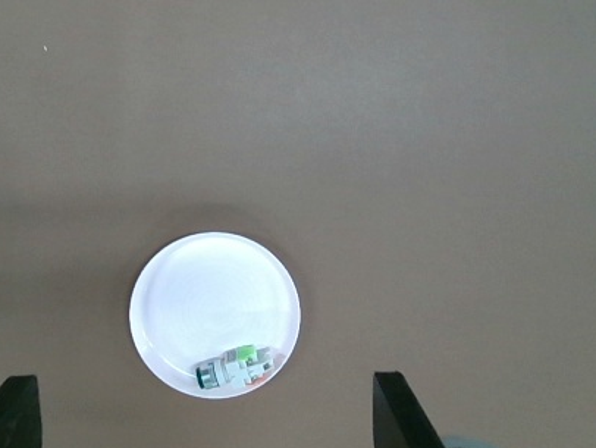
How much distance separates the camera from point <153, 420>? 64.5 centimetres
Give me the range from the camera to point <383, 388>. 14.7 centimetres
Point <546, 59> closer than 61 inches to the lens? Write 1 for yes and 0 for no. 1
